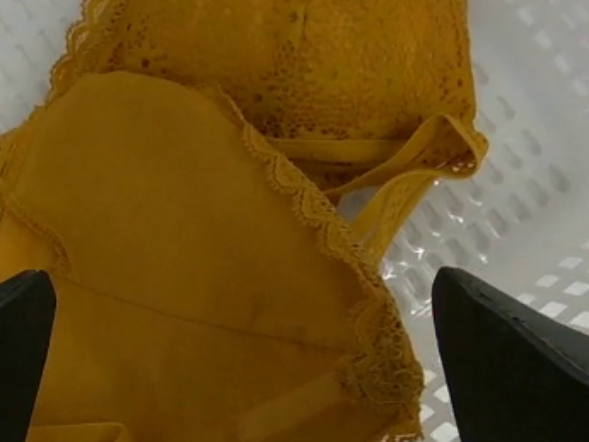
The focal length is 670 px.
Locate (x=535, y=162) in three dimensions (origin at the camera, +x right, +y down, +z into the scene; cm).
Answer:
(8.5, -2.1, 24.4)

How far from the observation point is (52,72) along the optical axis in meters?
0.212

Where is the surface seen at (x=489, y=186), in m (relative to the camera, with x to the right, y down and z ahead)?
(0.068, -0.012, 0.241)

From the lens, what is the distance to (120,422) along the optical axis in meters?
0.168

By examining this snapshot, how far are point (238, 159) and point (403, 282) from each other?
3.21 inches

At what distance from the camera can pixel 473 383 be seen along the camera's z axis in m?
0.128

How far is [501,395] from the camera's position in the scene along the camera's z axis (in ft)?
0.377

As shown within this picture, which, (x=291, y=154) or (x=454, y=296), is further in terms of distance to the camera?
(x=291, y=154)

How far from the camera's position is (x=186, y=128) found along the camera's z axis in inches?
7.29

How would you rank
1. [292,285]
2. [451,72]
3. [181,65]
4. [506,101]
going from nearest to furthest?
[292,285] < [181,65] < [451,72] < [506,101]

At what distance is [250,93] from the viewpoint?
0.656 ft

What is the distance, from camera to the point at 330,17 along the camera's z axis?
202 mm

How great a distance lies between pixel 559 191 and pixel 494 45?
0.190ft

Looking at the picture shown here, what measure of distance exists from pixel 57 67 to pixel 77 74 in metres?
0.012

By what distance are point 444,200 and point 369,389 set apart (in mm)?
97

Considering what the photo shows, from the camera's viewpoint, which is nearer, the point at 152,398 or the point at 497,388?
the point at 497,388

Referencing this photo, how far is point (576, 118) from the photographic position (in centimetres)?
24.8
